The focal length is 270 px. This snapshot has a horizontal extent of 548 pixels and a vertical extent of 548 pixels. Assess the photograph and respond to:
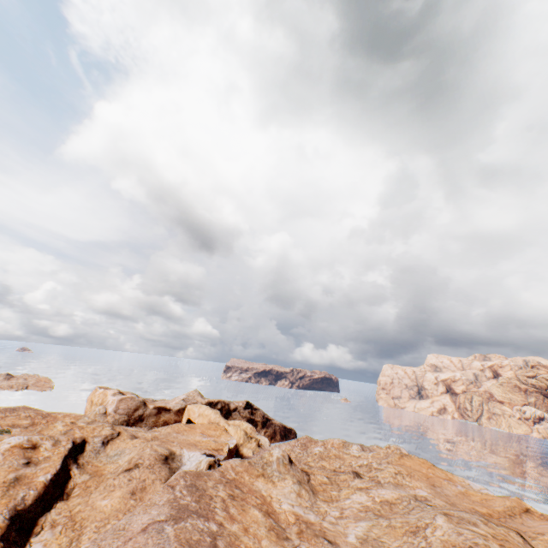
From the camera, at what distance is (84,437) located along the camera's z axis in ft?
104

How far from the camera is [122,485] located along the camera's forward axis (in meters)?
24.0

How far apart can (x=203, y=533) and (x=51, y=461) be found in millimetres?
18719

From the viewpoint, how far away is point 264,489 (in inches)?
995

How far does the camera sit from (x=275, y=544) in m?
17.7

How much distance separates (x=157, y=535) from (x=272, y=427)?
66.5 m

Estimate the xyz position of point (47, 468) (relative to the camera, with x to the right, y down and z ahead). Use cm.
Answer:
(-1997, 1717, 2416)

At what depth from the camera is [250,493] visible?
936 inches

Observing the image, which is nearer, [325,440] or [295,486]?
[295,486]

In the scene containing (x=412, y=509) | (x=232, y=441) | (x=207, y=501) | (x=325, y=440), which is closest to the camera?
(x=207, y=501)

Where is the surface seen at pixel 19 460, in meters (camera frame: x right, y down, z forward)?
(-22.82, 16.68, 24.55)

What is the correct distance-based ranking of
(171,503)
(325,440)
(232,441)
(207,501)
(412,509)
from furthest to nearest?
1. (325,440)
2. (232,441)
3. (412,509)
4. (207,501)
5. (171,503)

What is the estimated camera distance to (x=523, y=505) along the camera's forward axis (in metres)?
27.5

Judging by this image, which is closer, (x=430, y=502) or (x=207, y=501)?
(x=207, y=501)

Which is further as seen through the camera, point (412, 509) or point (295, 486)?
point (295, 486)

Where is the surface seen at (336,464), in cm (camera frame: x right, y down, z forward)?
(838, 2536, 3647)

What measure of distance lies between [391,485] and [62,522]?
97.4 ft

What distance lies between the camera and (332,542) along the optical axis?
1961 centimetres

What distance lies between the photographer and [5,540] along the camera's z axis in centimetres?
1702

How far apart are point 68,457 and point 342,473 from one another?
28954mm

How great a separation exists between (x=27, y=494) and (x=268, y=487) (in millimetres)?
19057

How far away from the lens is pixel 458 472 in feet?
230

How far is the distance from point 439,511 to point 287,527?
468 inches
